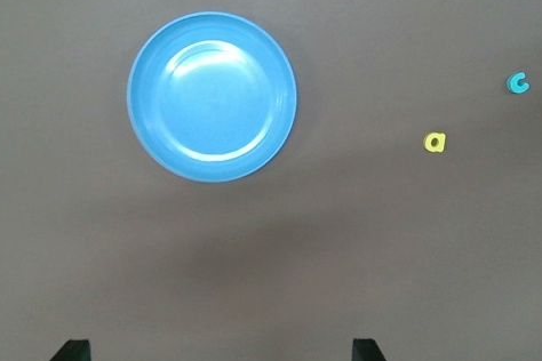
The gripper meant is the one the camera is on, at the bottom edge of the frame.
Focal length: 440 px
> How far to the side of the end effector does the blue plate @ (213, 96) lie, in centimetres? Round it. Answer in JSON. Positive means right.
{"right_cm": -4}
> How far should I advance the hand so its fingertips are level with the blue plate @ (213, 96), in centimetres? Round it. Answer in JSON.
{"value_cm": 39}
